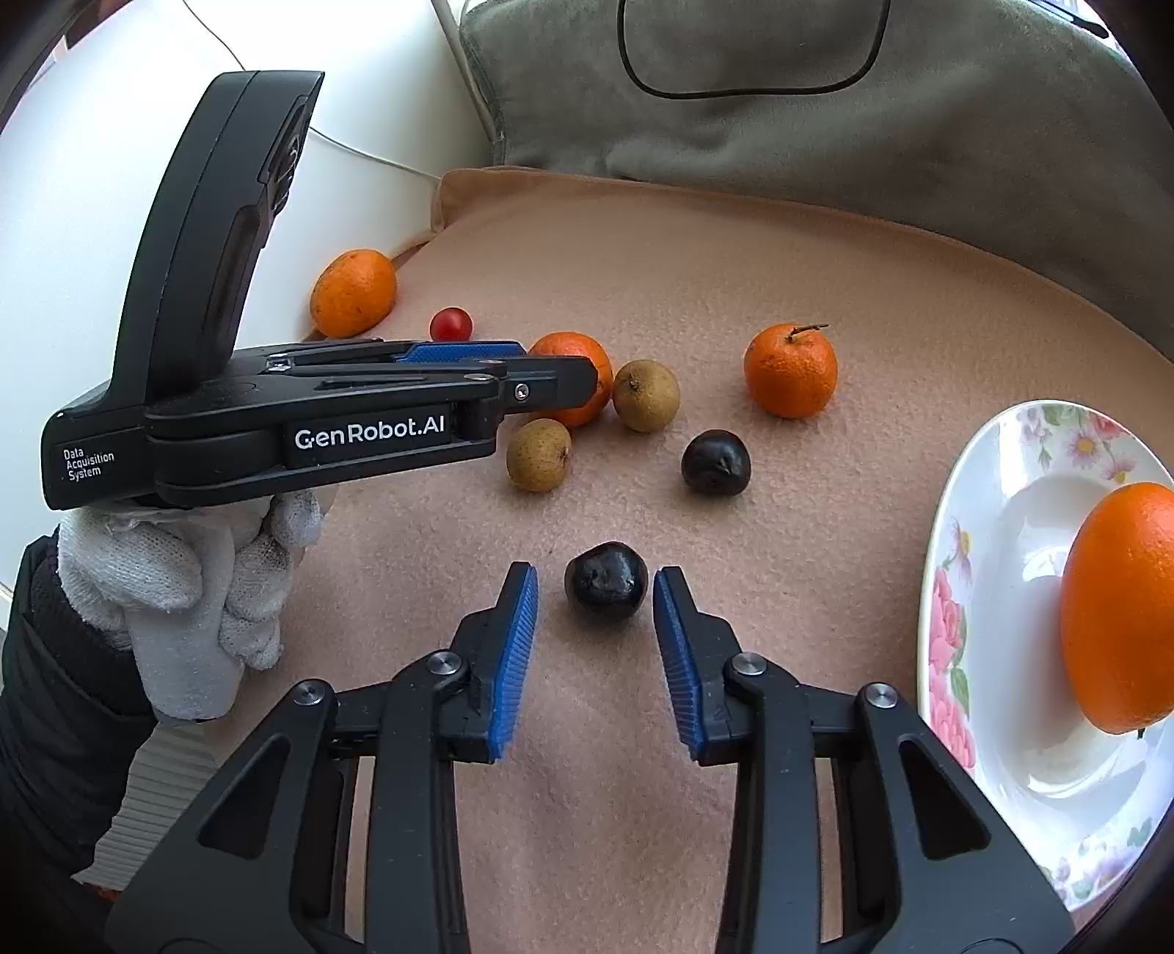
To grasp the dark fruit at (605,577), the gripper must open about 23 millimeters.
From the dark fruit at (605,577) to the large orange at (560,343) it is 96 millimeters.
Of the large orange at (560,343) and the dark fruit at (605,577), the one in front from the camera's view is the dark fruit.
